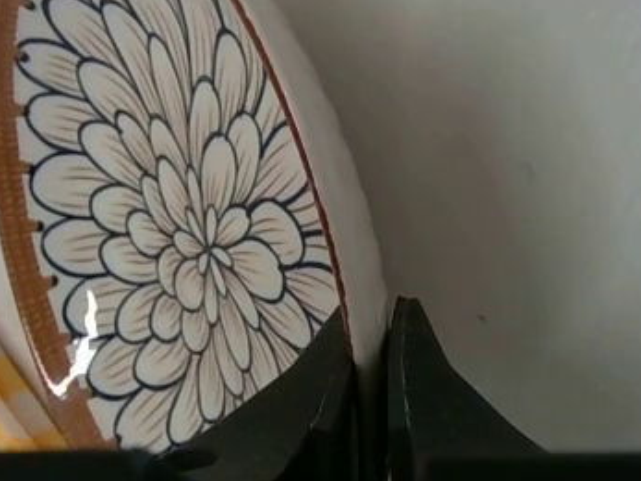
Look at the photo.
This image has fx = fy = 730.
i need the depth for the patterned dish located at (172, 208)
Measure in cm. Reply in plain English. The camera is 22.1 cm from the patterned dish located at (172, 208).
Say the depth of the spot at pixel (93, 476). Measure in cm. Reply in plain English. 3.5 cm.
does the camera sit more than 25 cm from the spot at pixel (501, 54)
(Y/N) N
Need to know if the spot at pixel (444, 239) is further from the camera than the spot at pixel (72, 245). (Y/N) N
